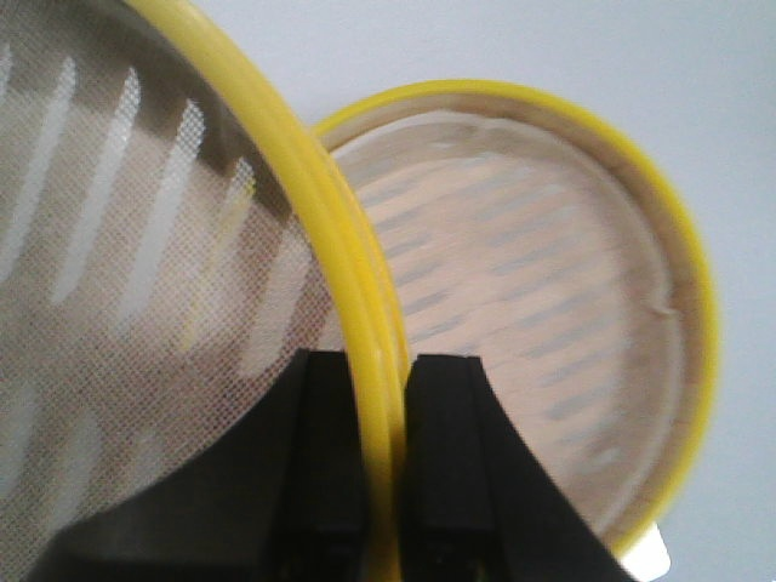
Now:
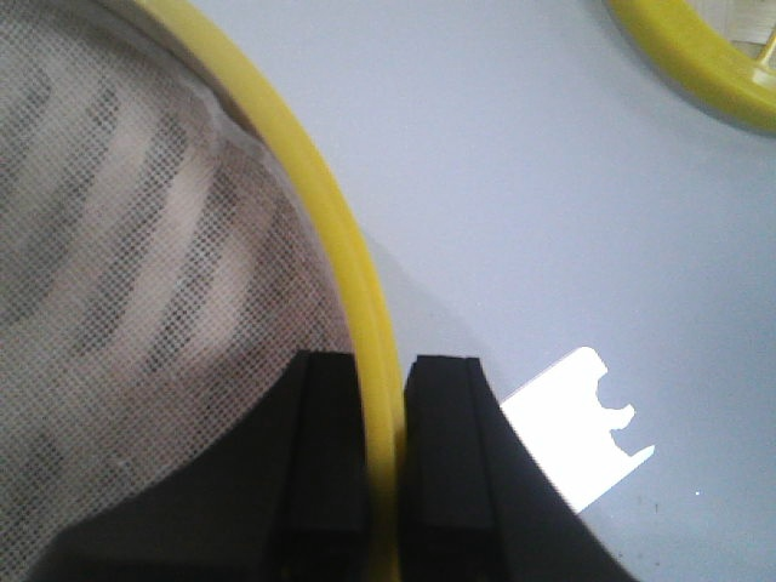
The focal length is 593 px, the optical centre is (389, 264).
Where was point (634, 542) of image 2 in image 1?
out of view
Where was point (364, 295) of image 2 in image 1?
moved
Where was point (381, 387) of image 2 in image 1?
moved
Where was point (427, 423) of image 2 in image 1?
on the gripper
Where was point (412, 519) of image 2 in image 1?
on the gripper
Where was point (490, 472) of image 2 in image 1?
on the gripper
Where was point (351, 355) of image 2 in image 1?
on the gripper
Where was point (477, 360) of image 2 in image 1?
on the gripper
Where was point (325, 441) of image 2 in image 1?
on the gripper
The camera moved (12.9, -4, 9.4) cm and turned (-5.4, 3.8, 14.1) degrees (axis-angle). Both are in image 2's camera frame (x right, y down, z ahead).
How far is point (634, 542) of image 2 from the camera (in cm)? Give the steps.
Match in image 1: out of view, so can't triangulate
Depth ≈ 22.2 cm
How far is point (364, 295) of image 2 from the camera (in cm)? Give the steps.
Match in image 1: it moved, so can't triangulate
Depth ≈ 9.6 cm
